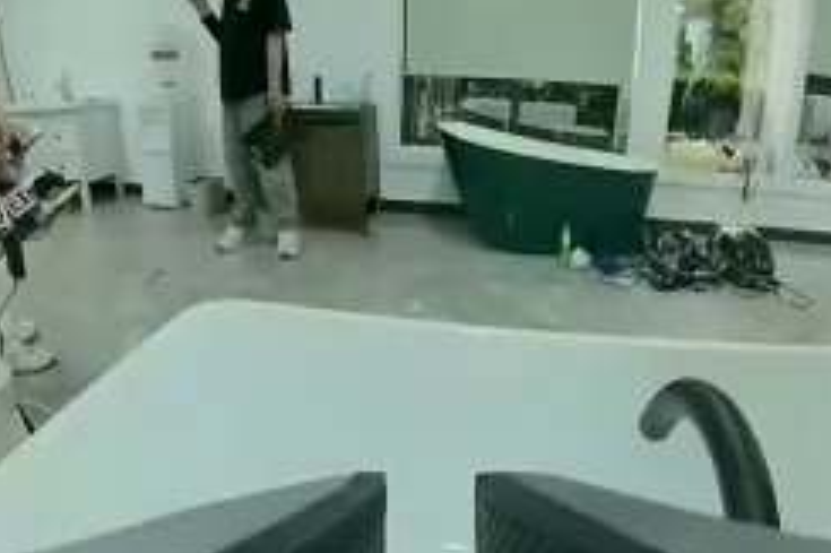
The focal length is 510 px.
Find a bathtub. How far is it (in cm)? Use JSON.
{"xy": [524, 188], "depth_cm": 257.3}
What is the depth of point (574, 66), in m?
3.160
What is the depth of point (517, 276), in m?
2.451
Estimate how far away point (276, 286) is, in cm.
225.6
